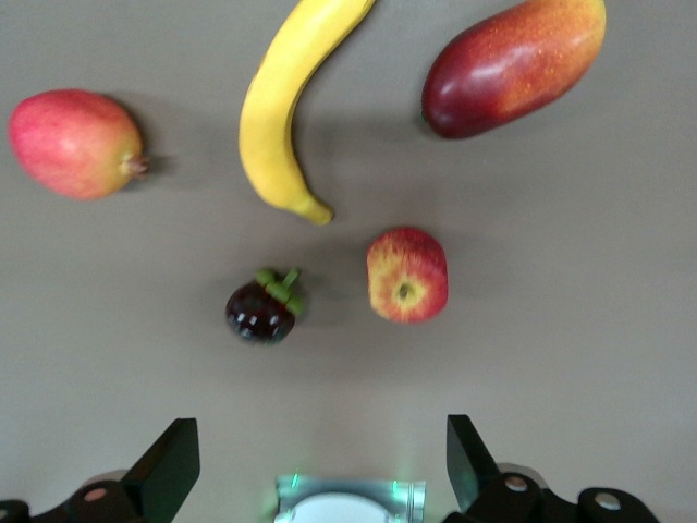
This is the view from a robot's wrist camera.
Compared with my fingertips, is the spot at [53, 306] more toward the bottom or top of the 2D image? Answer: top
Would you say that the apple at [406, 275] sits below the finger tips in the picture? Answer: no
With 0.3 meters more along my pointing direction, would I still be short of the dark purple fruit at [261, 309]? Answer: no
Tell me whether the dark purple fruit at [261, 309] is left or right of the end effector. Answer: left
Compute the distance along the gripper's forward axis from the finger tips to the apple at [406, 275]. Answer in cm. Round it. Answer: 16 centimeters
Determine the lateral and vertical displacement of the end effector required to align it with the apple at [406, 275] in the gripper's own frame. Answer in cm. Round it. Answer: right 5 centimeters, up 4 centimeters
